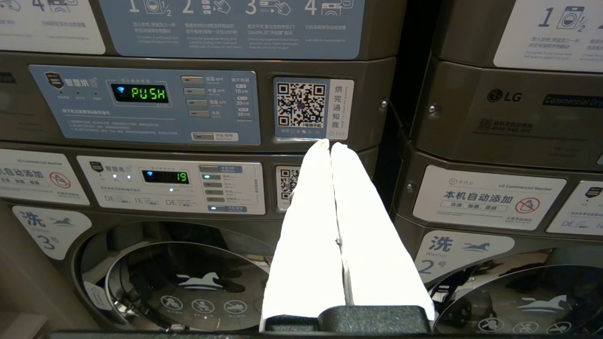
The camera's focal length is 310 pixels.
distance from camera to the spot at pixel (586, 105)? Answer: about 36.6 cm
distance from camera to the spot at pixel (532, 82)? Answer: about 35.6 cm
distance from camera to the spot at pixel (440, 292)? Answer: about 62.0 cm
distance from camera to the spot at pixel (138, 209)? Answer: about 51.5 cm
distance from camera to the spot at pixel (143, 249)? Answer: about 61.4 cm
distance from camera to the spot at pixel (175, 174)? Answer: about 46.4 cm
